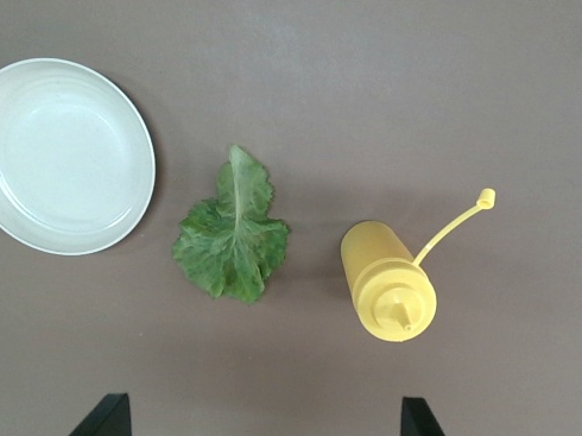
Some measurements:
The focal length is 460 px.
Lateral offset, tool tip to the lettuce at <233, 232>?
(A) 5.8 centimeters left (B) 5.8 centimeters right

(A)

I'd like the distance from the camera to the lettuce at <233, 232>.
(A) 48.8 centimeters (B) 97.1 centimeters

(A)

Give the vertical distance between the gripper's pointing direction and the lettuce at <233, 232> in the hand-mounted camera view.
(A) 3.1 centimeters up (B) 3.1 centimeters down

(A)

